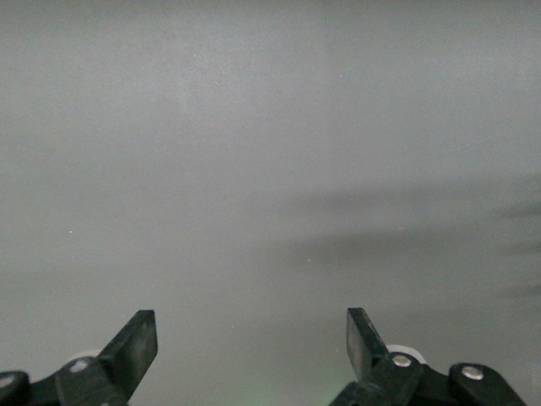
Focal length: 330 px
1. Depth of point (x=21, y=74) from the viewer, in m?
Depth: 0.476 meters.
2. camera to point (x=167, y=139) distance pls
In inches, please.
Roughly 19.6 inches.
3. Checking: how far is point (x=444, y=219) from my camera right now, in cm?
Close to 52.6 centimeters.
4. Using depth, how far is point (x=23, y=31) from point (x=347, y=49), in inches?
I'd say 18.1 inches.
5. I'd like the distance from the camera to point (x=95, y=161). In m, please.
Its depth is about 0.507 meters.
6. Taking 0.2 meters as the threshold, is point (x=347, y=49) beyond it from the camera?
Yes
